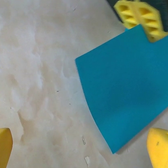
Operator: left or right of the jaws: the paper at <139, 87>
Robot: Right
Operator: How far past the fingertips, in the pointing direction, is the paper at <139, 87> (mm)? A rough figure will do.
Robot: 65 millimeters
